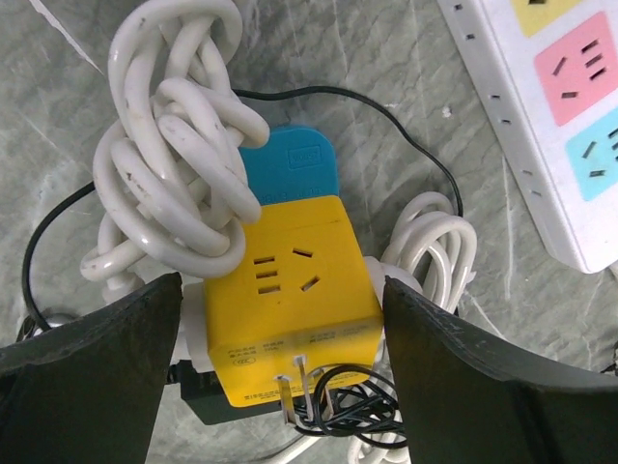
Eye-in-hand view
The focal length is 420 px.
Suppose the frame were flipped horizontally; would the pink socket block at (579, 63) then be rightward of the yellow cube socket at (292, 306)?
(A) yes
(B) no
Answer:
(B)
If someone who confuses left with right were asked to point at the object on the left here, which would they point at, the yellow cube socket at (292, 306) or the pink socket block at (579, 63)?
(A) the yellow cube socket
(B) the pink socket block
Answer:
(B)
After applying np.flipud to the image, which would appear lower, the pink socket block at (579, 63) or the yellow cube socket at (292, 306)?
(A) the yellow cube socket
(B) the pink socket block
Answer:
(B)
